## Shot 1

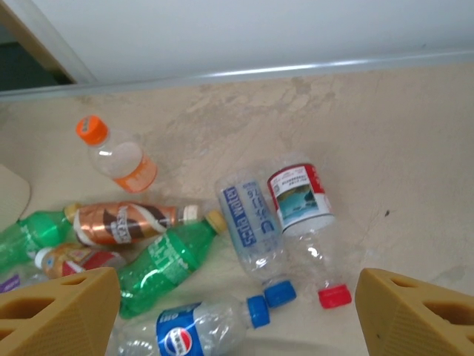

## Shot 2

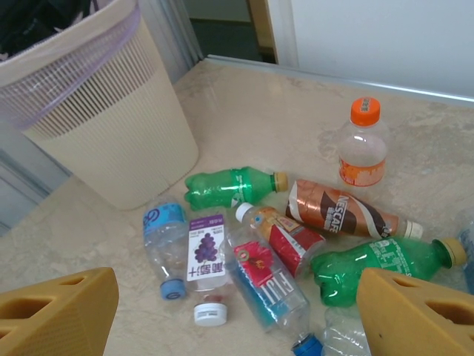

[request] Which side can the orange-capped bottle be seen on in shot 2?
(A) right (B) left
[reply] A
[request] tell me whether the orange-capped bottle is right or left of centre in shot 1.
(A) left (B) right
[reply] A
